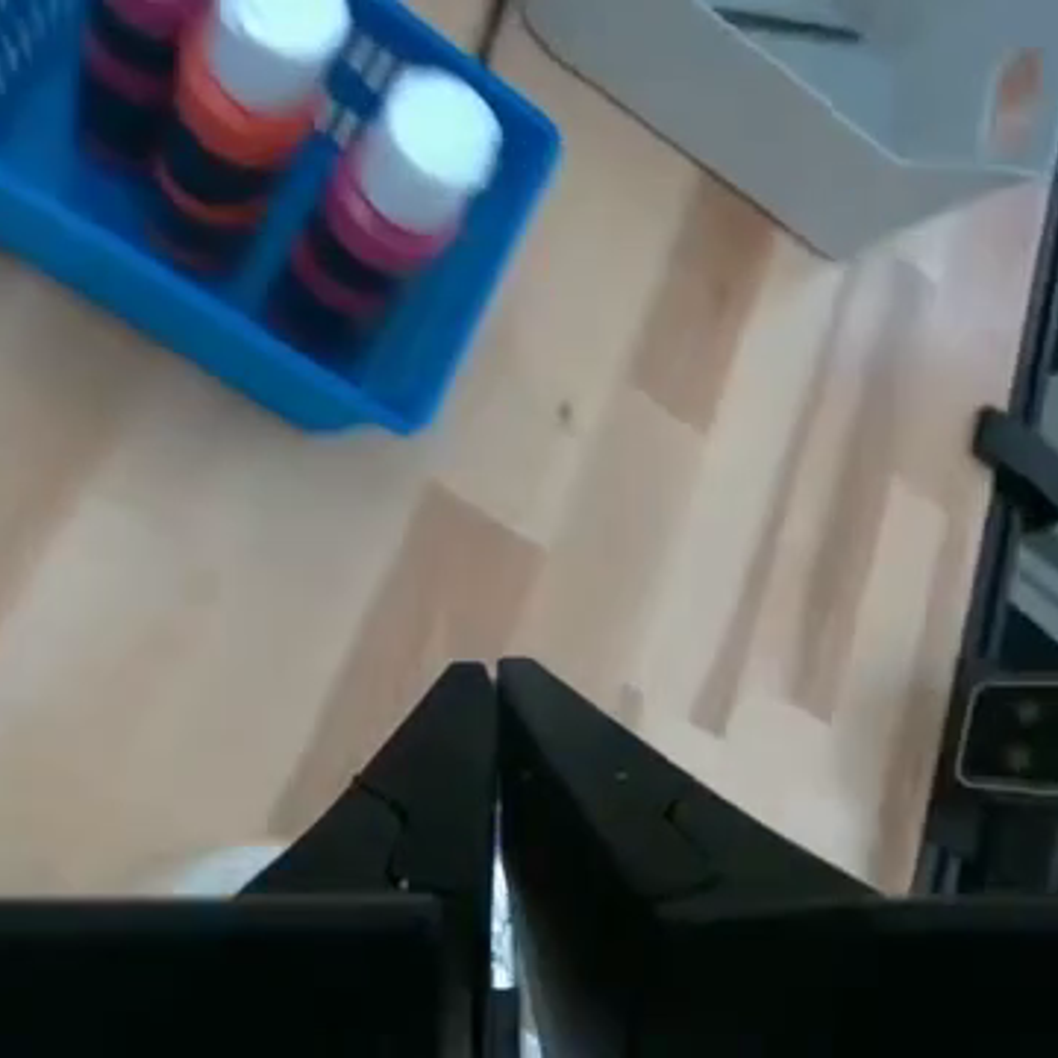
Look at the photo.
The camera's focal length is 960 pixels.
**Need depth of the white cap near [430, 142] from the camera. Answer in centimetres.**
20.4 centimetres.

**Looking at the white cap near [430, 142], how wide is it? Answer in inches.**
1.1 inches.

